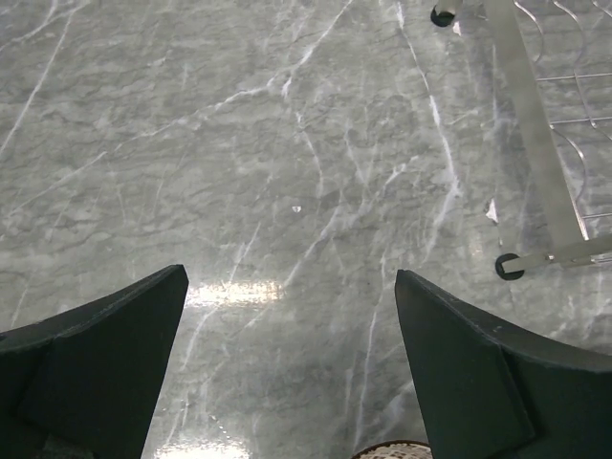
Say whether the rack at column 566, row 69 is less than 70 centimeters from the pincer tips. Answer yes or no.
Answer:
yes
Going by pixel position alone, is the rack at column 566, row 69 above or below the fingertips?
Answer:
above
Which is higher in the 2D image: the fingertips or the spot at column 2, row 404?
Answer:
the fingertips
